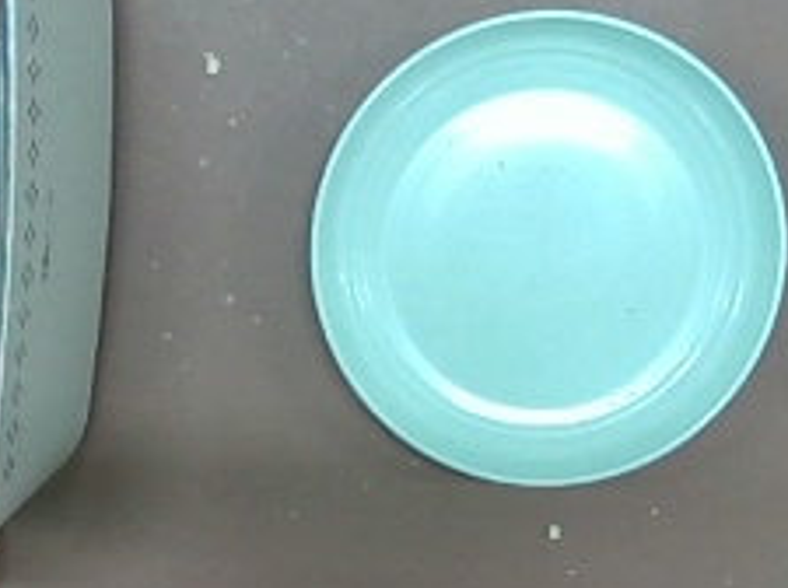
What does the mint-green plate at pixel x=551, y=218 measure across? 7.8in
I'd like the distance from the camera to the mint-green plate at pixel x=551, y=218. 22.8in
